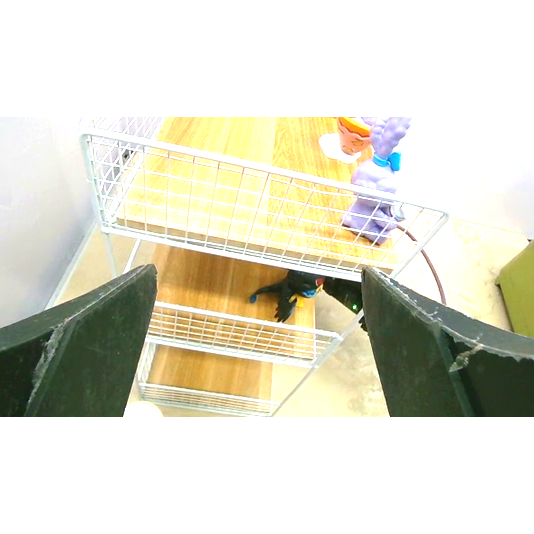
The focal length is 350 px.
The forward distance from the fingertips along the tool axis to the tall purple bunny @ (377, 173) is 9cm.
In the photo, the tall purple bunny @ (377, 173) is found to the right of the gripper.
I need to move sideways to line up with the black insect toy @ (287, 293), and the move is 2cm to the right.
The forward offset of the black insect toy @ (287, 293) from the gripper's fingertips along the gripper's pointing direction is 11cm.
